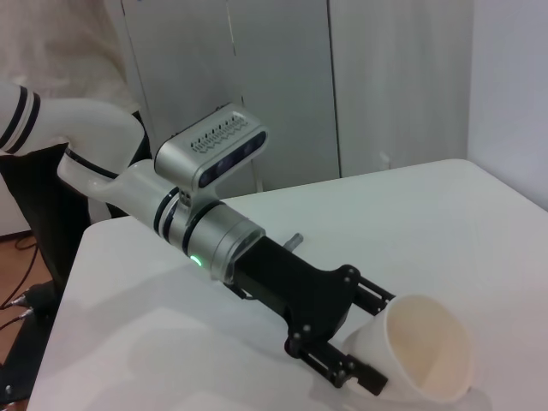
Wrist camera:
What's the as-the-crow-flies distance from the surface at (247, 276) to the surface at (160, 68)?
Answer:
162.0 centimeters.
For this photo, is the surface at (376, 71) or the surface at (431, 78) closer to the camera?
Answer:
The surface at (431, 78).
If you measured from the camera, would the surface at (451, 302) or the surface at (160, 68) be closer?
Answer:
The surface at (451, 302).
